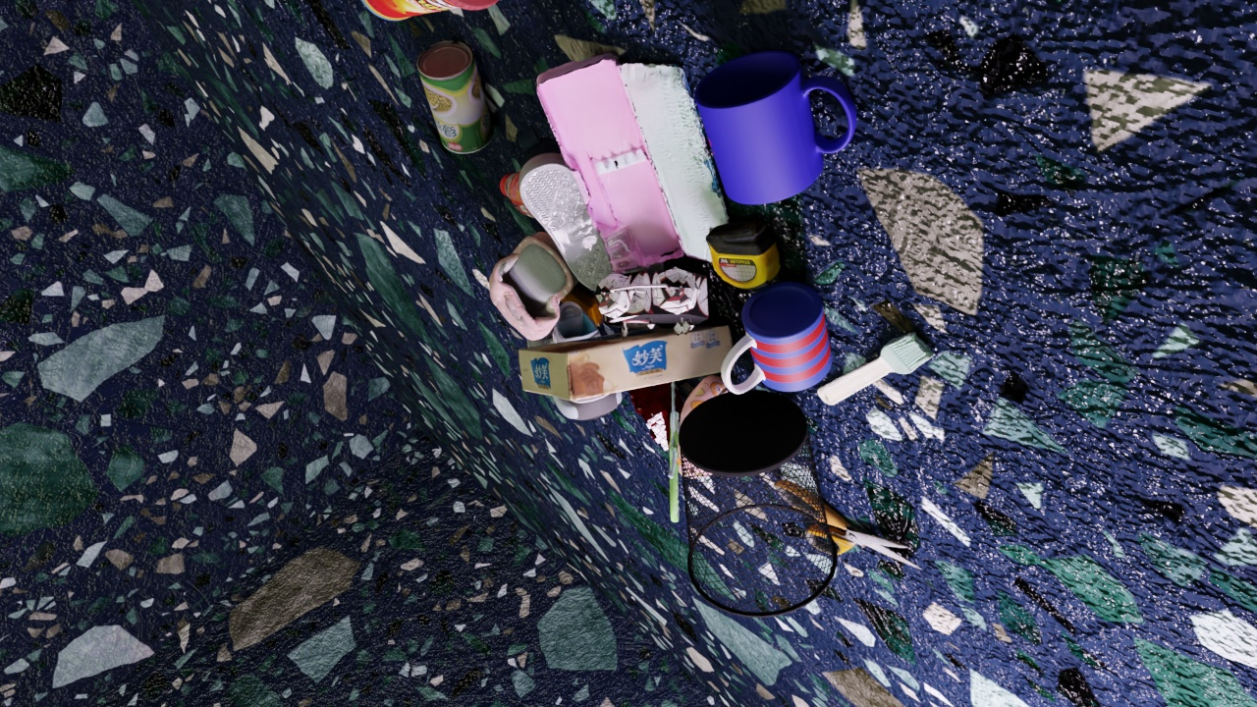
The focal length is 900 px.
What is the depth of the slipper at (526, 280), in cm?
117.8
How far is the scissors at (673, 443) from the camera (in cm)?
104.8
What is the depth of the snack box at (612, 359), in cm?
104.7
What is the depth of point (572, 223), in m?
0.961
